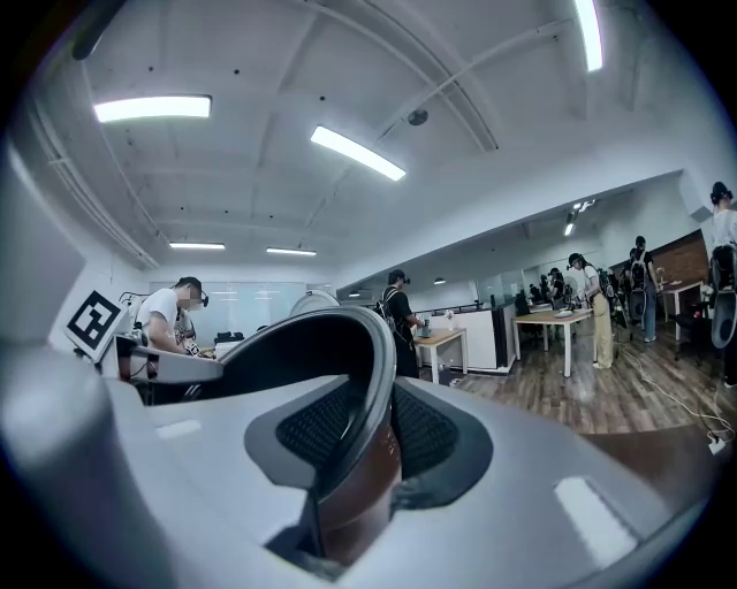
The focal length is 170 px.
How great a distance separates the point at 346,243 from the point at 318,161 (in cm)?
277.1

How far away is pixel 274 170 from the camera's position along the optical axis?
2480 mm

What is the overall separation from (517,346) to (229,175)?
19.221 ft

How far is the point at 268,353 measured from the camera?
0.18 metres

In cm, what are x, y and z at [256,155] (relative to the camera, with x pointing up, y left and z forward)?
(221.4, 187.5, 208.3)

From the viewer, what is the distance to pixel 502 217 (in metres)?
2.03

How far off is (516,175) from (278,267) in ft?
19.57

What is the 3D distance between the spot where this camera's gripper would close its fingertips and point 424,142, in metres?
3.16

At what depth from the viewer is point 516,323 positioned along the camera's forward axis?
2.40 m

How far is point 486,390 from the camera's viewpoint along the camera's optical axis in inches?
67.91

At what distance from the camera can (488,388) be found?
1765mm

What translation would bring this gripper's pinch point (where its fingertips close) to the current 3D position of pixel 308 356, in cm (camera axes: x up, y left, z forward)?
(-1.8, 6.3, 7.2)

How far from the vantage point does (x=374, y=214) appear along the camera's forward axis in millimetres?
4061

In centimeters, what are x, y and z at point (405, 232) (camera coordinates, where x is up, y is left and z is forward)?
(120.7, -70.2, 342.3)

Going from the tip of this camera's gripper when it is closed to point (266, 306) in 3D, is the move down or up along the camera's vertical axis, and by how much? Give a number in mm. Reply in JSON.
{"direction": "down", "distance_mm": 378}

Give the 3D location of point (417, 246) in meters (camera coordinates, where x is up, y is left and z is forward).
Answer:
(0.869, -0.882, 3.233)

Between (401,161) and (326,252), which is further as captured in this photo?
(326,252)

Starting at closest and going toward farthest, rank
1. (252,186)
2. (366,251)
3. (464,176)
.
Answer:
(464,176), (252,186), (366,251)

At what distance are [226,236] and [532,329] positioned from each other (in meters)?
7.96

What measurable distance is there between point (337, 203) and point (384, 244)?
1.40 meters

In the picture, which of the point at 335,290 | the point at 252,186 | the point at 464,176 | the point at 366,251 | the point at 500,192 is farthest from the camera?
the point at 335,290

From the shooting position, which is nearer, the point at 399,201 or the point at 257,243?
the point at 399,201

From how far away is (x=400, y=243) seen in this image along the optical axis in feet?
11.71

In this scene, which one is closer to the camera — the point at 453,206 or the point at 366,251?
the point at 453,206

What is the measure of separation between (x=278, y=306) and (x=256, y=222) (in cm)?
242.3

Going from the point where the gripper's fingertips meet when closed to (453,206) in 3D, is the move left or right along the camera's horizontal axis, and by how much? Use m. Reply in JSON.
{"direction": "right", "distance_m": 1.379}

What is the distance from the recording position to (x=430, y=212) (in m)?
2.95
